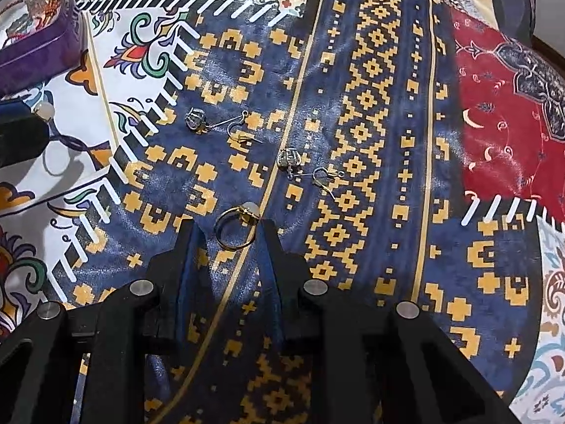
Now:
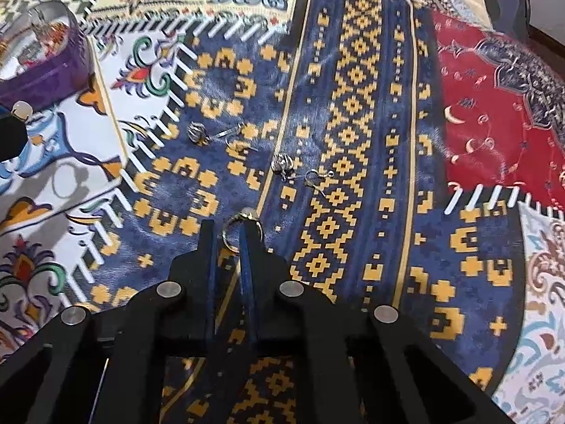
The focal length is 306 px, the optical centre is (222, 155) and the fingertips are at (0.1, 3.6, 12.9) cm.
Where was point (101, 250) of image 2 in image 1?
[86, 247]
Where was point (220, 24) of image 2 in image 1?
[228, 3]
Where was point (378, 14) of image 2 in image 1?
[397, 5]
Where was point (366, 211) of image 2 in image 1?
[378, 217]
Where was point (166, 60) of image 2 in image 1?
[166, 39]
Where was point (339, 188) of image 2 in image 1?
[349, 191]
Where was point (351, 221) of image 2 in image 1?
[362, 230]
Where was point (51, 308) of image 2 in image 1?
[29, 306]
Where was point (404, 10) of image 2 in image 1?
[423, 4]
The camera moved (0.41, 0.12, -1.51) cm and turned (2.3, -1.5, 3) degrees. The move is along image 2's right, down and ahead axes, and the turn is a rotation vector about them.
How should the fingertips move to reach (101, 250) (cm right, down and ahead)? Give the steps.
In image 1: (86, 247)
Lens distortion: noticeable, but triangulation still works here
Corrected for the turn = (86, 247) rotated by (-2.3, 1.5, -3) degrees = (99, 266)
Disparity in y = 266 − 250 = 16 px
Pixels from centre = 266 − 155 = 111 px
Depth = (focal length × move down − pixels from centre × move ahead) / disparity = (306 × 0.12 − 111 × (-1.51)) / 16 = (36.72 − (-167.61)) / 16 = 204.33 / 16 = 12.8 cm
Right of the camera ≈ -5.6 cm
Down from the camera ≈ 4.4 cm
From the fingertips = (right, down, depth) − fingertips = (-5.6, 4.4, 12.8) − (0.1, 3.6, 12.9) = (-5.7, 0.8, -0.1) cm
Between the fingers? no
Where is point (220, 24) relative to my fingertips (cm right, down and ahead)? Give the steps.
In image 1: (228, 3)
Lens distortion: too large to triangulate
Depth ≈ 17.4 cm
Right of the camera ≈ -0.1 cm
Down from the camera ≈ -8.0 cm
From the fingertips = (right, down, depth) − fingertips = (-0.1, -8.0, 17.4) − (0.1, 3.6, 12.9) = (-0.2, -11.6, 4.5) cm
Between the fingers? no
